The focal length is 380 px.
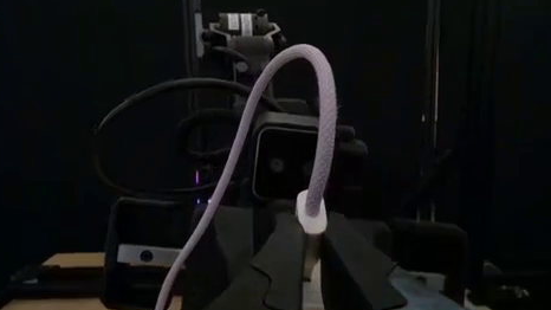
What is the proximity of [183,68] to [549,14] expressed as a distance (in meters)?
0.914

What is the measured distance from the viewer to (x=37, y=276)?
620mm

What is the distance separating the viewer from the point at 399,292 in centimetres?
6.3

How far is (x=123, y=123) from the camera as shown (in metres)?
1.158

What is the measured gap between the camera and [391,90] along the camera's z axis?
4.231 ft

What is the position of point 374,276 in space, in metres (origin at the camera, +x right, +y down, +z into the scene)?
(0.018, 0.022, 0.069)

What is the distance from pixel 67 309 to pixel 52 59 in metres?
0.868

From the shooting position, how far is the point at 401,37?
4.200ft

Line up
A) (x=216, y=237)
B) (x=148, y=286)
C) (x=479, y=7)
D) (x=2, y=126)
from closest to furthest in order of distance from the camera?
(x=216, y=237)
(x=148, y=286)
(x=479, y=7)
(x=2, y=126)

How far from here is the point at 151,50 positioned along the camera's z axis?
1174 mm

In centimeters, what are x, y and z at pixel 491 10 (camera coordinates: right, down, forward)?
(31.8, -21.3, 57.0)

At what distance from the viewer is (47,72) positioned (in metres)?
1.144

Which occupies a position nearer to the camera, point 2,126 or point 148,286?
point 148,286

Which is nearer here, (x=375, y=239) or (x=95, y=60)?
(x=375, y=239)

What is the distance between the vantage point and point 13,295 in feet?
1.882

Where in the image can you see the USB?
(325, 127)

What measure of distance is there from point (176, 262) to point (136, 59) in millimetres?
1108

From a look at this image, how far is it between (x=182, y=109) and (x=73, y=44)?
1.242ft
